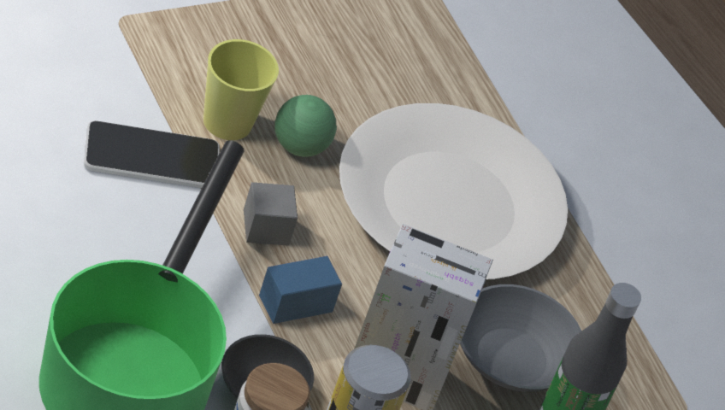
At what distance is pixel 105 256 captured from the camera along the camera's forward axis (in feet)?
8.804

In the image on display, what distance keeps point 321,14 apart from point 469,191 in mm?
295

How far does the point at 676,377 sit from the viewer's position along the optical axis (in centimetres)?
275.2

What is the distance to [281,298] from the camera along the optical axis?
264.3cm

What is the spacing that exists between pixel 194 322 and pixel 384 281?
197 millimetres

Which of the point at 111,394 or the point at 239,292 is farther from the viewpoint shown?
the point at 239,292

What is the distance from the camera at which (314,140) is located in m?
2.798

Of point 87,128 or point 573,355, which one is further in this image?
point 87,128

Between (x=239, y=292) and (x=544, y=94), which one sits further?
(x=544, y=94)

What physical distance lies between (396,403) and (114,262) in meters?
0.308

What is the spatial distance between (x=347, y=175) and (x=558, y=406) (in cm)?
38.0

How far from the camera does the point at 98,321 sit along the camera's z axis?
261.6cm

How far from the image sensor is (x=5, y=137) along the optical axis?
2.761 meters

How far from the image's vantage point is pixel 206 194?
8.592 feet

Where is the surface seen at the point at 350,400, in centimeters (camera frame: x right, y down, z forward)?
(-1.2, 18.5, 250.0)

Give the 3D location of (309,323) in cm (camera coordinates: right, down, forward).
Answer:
(-5.4, 12.1, 268.6)

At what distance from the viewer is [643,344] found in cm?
277.1
